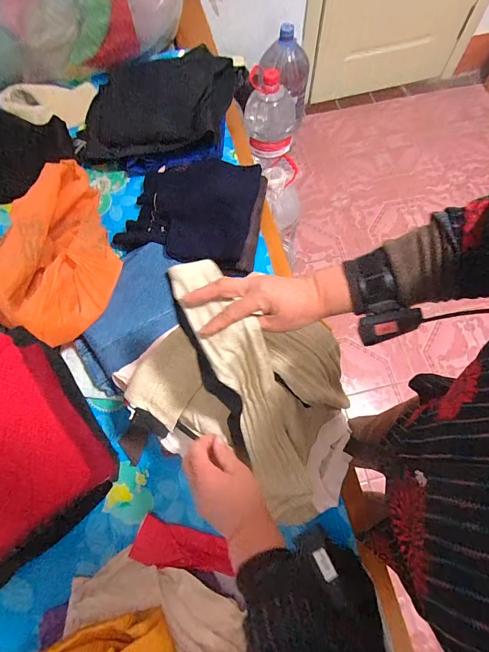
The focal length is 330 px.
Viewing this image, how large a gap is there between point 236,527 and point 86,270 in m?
0.545

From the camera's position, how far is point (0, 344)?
1.434 feet

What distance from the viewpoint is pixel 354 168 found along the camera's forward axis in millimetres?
1697

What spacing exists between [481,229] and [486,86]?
2216 millimetres

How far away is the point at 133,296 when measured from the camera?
0.711 m

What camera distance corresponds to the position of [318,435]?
632 mm

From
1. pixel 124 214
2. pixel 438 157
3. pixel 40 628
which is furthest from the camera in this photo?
pixel 438 157

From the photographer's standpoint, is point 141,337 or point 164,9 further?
point 164,9

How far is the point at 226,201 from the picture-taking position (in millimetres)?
778

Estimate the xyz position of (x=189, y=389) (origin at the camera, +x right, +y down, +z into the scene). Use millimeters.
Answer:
(-88, 103, 538)

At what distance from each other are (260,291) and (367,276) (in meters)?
0.123

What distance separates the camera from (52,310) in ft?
2.089

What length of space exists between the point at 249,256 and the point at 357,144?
139.5cm

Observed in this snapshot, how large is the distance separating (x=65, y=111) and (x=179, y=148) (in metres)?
0.460

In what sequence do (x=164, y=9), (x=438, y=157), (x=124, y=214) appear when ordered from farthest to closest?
(x=438, y=157), (x=164, y=9), (x=124, y=214)

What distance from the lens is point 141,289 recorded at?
714 mm

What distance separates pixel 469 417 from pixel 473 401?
1.4cm

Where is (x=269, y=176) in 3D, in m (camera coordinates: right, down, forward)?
(0.084, -0.506, 1.133)

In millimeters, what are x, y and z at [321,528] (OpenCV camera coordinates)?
(132, 349, 576)

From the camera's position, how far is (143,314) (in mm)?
695

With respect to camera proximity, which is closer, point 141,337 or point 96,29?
point 141,337

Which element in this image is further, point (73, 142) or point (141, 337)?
point (73, 142)

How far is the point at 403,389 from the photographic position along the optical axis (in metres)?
1.281
